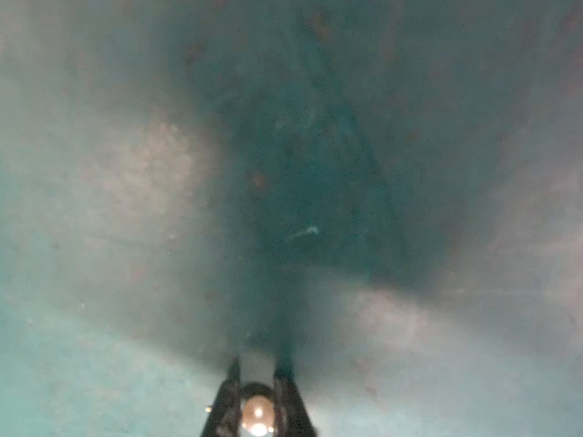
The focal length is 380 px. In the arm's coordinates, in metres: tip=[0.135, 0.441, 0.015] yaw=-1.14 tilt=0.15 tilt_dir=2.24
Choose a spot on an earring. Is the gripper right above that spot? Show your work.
Earring: at (255, 413)
Where the gripper would land: (247, 405)
Gap right in the image ≈ 0.003 m
Gap up in the image ≈ 0.002 m
Image right, in the arm's axes = (cos(yaw), sin(yaw)) = (cos(-1.14), sin(-1.14)) = (0.418, -0.909)
Image up, in the arm's axes = (-sin(yaw), cos(yaw)) = (0.909, 0.418)
Move = gap right × image right + gap up × image up = 0.003 × (0.418, -0.909) + 0.002 × (0.909, 0.418) = (0.003, -0.002) m
Goal = tip + move = (0.135, 0.441) + (0.003, -0.002) = (0.138, 0.439) m
Distance to move = √(0.003² + (-0.002)²) = 0.004 m
Lined up (within 0.02 m)? 0.004 < 0.02, so yes
